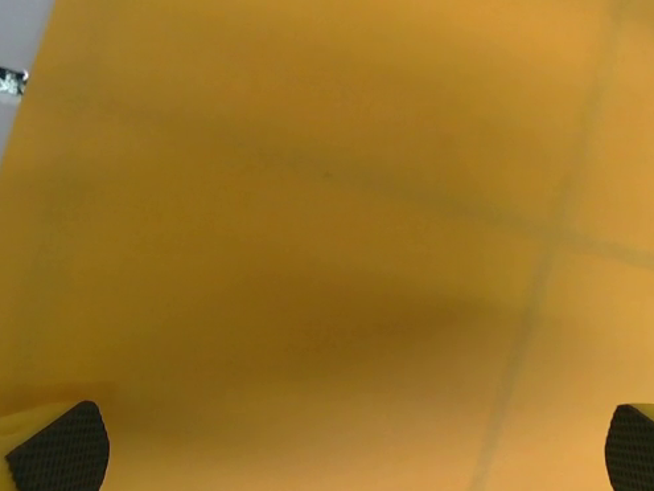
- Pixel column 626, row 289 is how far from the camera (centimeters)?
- Roughly 12.4 cm.
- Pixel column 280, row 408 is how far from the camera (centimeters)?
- Roughly 11.0 cm.
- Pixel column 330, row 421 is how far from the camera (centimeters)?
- Roughly 11.2 cm.
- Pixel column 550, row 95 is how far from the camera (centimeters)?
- Roughly 11.2 cm.
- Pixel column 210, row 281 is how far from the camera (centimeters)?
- Roughly 10.2 cm.
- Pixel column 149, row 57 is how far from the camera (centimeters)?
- Roughly 9.4 cm.
